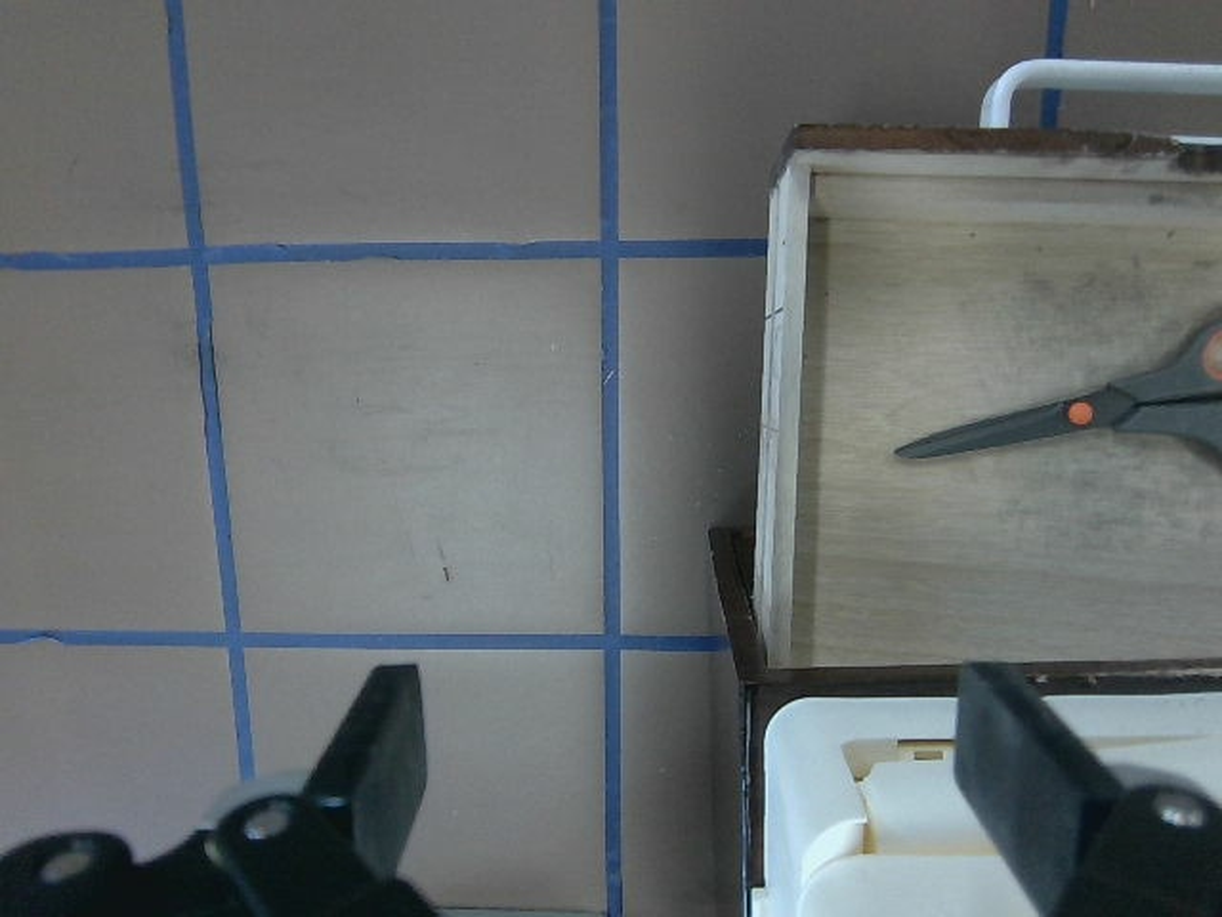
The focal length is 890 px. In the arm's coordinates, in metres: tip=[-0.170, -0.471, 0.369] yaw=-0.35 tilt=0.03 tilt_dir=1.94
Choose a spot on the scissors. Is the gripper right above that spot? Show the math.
Scissors: pixel (1173, 400)
Spot straight below the gripper: (674, 408)
Offset right in the picture ≈ 0.217 m
Offset up in the picture ≈ 0.017 m
Picture right, in the arm's axes = (cos(yaw), sin(yaw)) = (cos(-0.35), sin(-0.35)) = (0.939, -0.343)
Picture up, in the arm's axes = (-sin(yaw), cos(yaw)) = (0.343, 0.939)
Move = offset right * picture right + offset up * picture up = 0.217 * (0.939, -0.343) + 0.017 * (0.343, 0.939) = (0.210, -0.058) m
Goal = tip + move = (-0.170, -0.471) + (0.210, -0.058) = (0.040, -0.529) m
Length of the move = sqrt(0.210^2 + (-0.058)^2) = 0.218 m
Lined up (within 0.02 m)? 0.218 >= 0.02, so no
